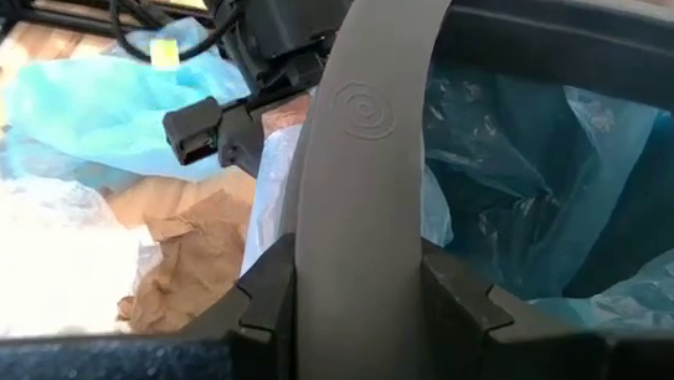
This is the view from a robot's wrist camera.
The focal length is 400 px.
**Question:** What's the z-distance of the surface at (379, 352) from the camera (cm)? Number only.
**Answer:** 7.8

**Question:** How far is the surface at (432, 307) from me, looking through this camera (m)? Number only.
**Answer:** 0.085

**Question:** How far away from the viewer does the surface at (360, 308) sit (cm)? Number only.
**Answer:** 8.0

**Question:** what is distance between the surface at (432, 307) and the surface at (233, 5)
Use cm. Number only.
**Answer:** 20.6

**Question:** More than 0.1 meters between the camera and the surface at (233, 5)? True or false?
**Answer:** True

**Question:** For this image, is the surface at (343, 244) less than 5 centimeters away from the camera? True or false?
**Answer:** False

